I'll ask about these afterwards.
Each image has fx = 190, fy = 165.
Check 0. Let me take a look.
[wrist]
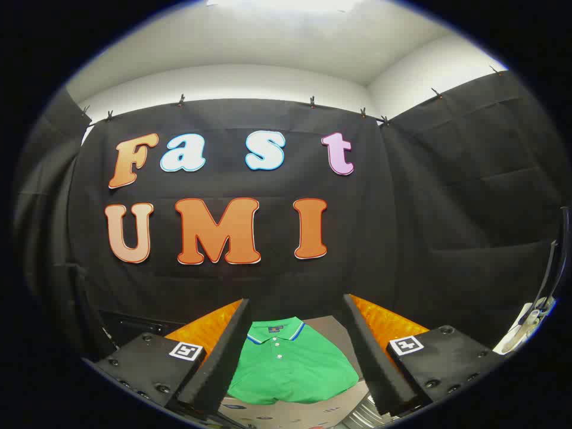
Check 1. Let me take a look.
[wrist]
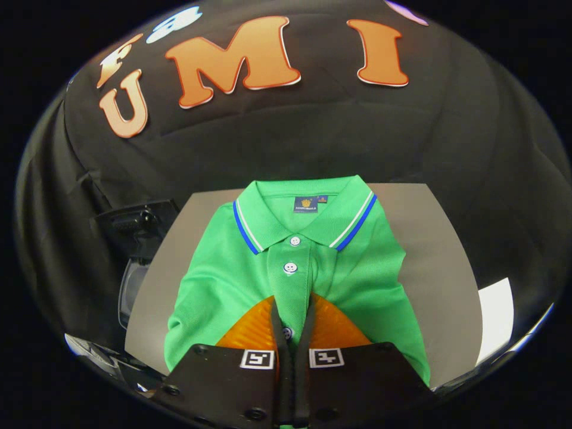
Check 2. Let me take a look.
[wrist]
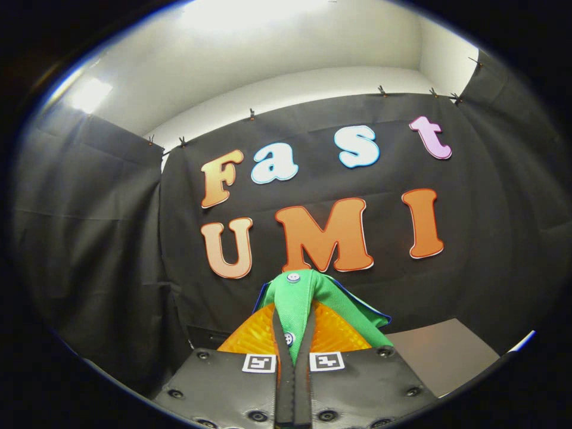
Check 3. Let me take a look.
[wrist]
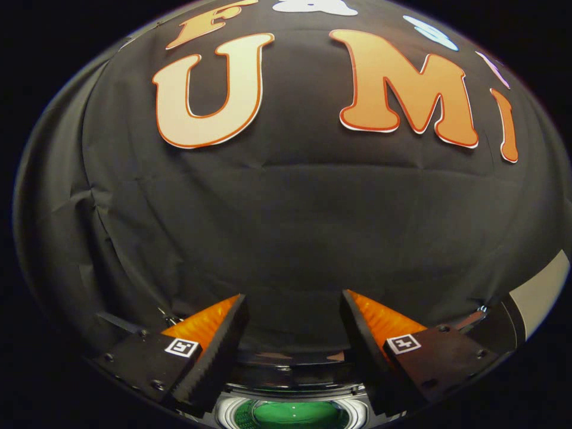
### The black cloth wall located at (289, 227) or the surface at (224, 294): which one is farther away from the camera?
Of the black cloth wall located at (289, 227) and the surface at (224, 294), the camera is farther from the surface at (224, 294).

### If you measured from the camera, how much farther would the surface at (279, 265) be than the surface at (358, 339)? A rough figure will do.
Relative to the surface at (358, 339), the surface at (279, 265) is further back by 38 centimetres.

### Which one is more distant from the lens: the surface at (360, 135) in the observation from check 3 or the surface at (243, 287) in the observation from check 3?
Of the surface at (360, 135) in the observation from check 3 and the surface at (243, 287) in the observation from check 3, the camera is farther from the surface at (243, 287) in the observation from check 3.

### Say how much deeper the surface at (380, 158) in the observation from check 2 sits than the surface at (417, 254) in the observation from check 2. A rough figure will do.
Along the optical axis, the surface at (380, 158) in the observation from check 2 is offset behind the surface at (417, 254) in the observation from check 2 by 12 centimetres.

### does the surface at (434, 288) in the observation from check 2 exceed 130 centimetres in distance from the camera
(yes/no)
no

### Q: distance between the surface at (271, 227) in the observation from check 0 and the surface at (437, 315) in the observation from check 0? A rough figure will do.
In the real scene, the surface at (271, 227) in the observation from check 0 and the surface at (437, 315) in the observation from check 0 are separated by 106 centimetres, point to point.

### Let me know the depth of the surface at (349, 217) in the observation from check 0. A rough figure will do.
The z-distance from the camera to the surface at (349, 217) in the observation from check 0 is 96 centimetres.

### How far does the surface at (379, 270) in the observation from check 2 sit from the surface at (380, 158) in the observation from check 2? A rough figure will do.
In the real scene, the surface at (380, 158) in the observation from check 2 and the surface at (379, 270) in the observation from check 2 are separated by 55 centimetres, point to point.

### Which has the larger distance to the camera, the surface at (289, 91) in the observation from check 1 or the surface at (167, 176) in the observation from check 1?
Between the surface at (289, 91) in the observation from check 1 and the surface at (167, 176) in the observation from check 1, the more distant from the lens is the surface at (167, 176) in the observation from check 1.

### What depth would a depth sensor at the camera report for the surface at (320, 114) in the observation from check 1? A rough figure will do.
The surface at (320, 114) in the observation from check 1 sits 49 centimetres from the camera.

